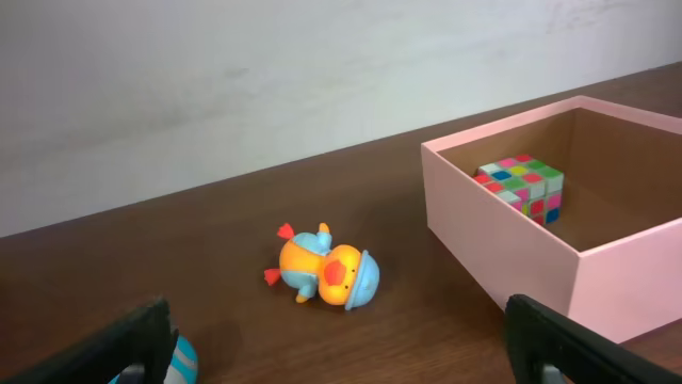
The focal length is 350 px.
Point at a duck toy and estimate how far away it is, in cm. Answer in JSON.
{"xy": [337, 271], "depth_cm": 29.1}
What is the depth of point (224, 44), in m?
0.518
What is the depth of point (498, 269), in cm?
27.1
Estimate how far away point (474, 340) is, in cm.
26.2
